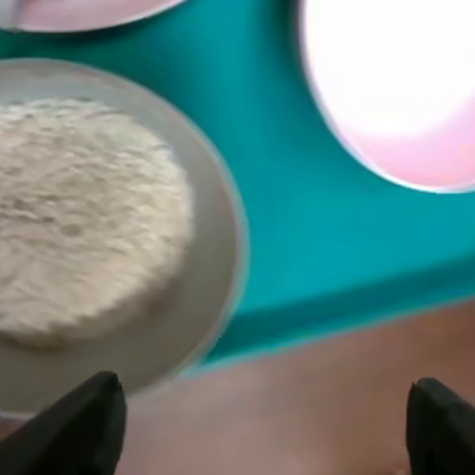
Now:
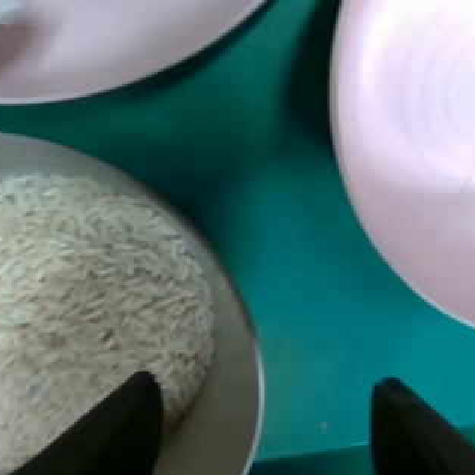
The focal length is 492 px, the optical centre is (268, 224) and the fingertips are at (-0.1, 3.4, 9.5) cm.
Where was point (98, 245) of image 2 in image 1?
[103, 154]
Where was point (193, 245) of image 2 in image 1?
[179, 150]
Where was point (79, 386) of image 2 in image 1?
[94, 265]
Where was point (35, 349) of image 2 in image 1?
[57, 237]
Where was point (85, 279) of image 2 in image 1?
[94, 182]
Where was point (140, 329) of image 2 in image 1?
[137, 220]
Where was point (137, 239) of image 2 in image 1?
[133, 149]
